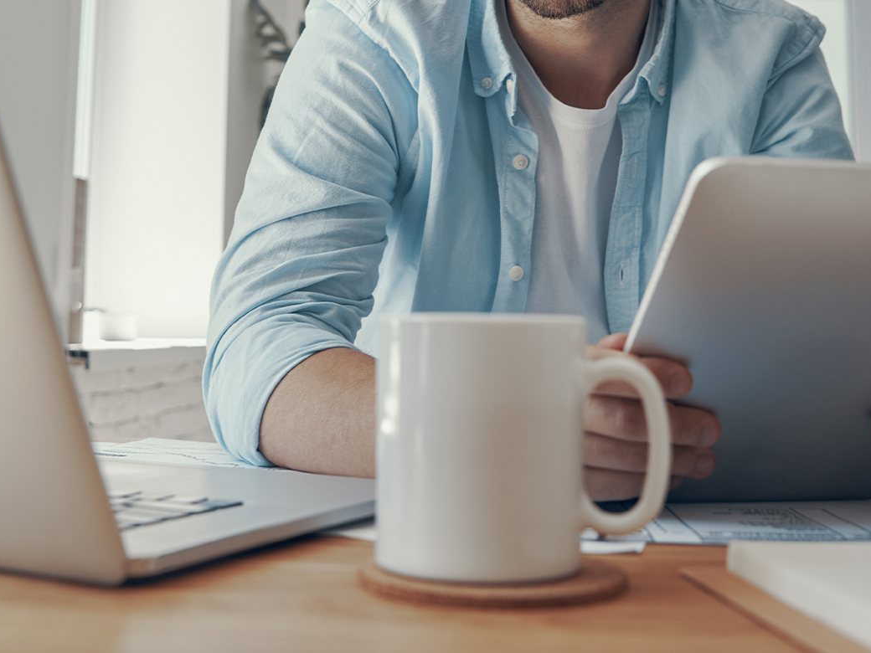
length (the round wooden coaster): 3.8 inches
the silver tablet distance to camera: 21.9 inches
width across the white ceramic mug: 4.2 inches
